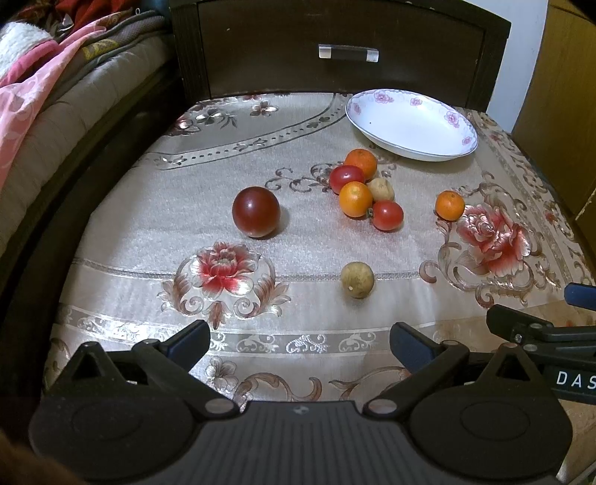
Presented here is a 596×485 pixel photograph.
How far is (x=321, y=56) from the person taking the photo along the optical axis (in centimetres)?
33.1

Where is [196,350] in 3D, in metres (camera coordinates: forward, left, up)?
(0.117, 0.047, -0.042)

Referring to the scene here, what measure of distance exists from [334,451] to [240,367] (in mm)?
144

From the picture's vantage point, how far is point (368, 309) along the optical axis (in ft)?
0.66

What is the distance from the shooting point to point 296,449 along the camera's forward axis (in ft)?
0.15

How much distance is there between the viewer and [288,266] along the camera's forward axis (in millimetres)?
225

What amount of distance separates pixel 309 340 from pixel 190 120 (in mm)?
367

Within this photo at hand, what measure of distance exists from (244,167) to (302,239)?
0.12 metres

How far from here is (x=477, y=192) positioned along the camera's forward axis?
0.27 m

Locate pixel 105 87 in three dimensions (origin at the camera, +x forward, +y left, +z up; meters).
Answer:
(0.216, 0.225, 0.198)

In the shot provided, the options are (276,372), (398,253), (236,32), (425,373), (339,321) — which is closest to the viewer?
(425,373)

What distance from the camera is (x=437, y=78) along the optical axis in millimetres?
349

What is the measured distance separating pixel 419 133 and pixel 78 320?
0.45 meters

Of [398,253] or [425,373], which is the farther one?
[398,253]

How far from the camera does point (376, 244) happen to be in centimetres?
23.7

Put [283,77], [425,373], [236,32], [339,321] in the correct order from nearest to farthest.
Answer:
[425,373]
[339,321]
[236,32]
[283,77]

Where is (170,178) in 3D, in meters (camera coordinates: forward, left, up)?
(0.287, 0.149, 0.092)

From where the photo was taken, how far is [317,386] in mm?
170

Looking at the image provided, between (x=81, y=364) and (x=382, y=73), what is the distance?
1.596ft

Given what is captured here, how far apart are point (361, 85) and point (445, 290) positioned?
0.35 m

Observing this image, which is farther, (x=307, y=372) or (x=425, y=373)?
(x=307, y=372)

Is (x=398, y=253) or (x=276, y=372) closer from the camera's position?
(x=276, y=372)

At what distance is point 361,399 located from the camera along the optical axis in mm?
164
